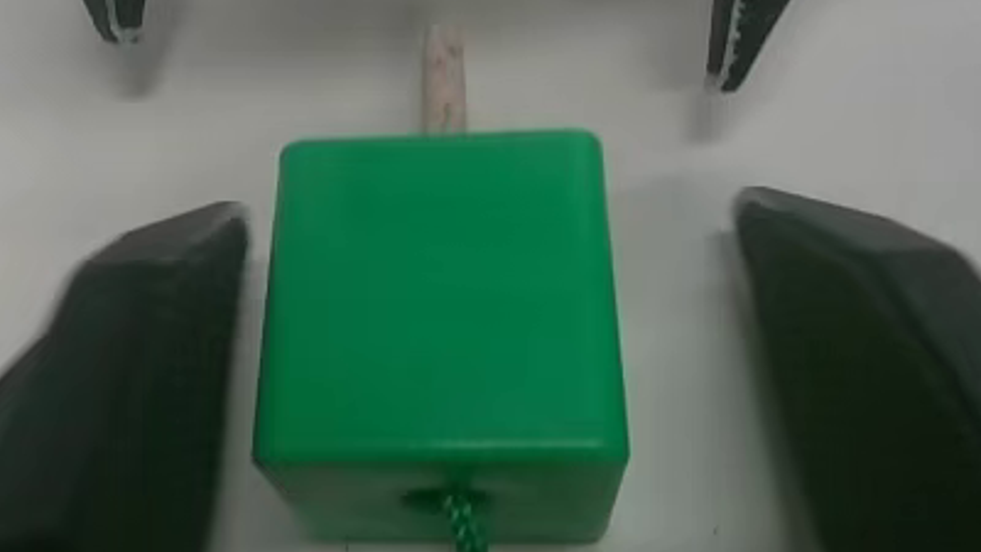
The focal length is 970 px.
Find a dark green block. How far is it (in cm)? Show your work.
Position in the image: (445, 327)
Edges: (266, 337), (616, 337)
Size in the image = 616 - 266 = 350 px
Physical size ≈ 2.8 cm
Distance = focal length × physical size / size in the image = 970 × 2.8 / 350 = 7.8 cm
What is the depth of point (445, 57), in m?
0.120
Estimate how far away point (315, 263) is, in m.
0.079
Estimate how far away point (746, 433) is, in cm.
9.4
